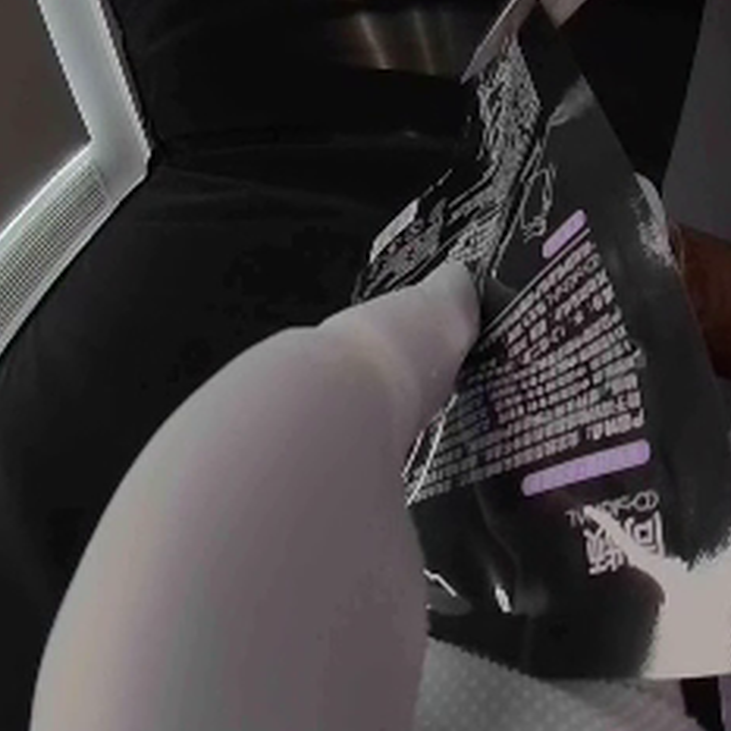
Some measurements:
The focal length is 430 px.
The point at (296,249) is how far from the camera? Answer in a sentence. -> From the viewpoint of this photo, the point at (296,249) is 102.4 cm away.
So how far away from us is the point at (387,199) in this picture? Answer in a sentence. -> From where the picture was taken, the point at (387,199) is about 109.1 cm away.
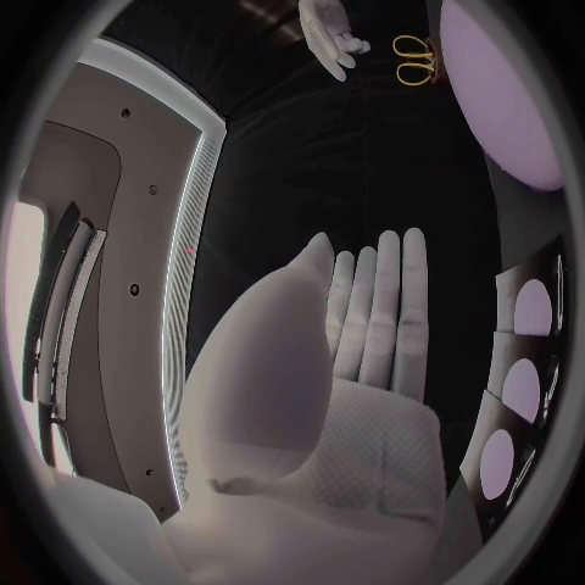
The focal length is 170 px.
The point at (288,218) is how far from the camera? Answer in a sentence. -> From the viewpoint of this photo, the point at (288,218) is 76.6 cm away.
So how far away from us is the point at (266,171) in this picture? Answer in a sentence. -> From where the picture was taken, the point at (266,171) is about 87.0 cm away.
